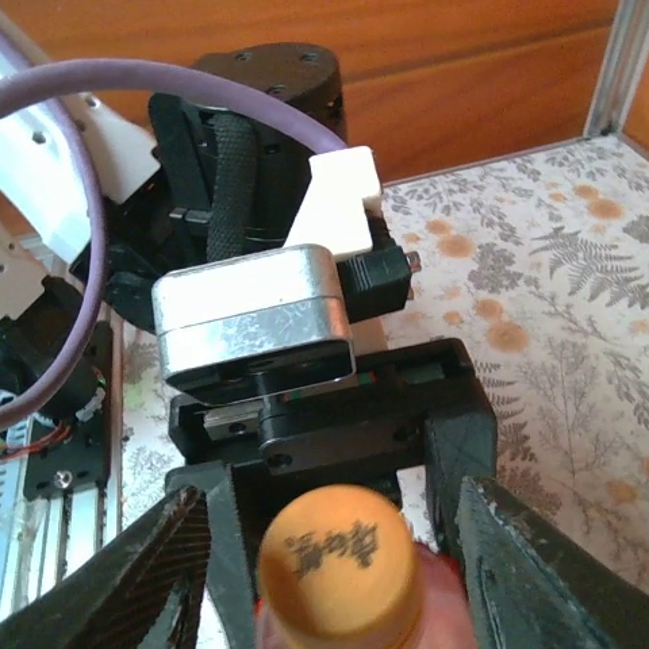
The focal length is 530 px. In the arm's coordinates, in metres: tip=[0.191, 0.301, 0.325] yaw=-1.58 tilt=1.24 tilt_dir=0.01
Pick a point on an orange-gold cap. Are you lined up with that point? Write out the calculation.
Orange-gold cap: pixel (338, 557)
Going straight down, the gripper lands at: (335, 509)
Error right in the image ≈ 0.000 m
Error up in the image ≈ -0.009 m
Image right, in the arm's axes = (cos(yaw), sin(yaw)) = (cos(-1.58), sin(-1.58)) = (-0.009, -1.000)
Image up, in the arm's axes = (-sin(yaw), cos(yaw)) = (1.000, -0.009)
Move = error right × image right + error up × image up = 0.000 × (-0.009, -1.000) + (-0.009) × (1.000, -0.009) = (-0.009, 0.000) m
Target = tip + move = (0.191, 0.301) + (-0.009, 0.000) = (0.182, 0.301) m
Length of the move = √((-0.009)² + 0.000²) = 0.009 m
Lined up (within 0.02 m)? 0.009 < 0.02, so yes
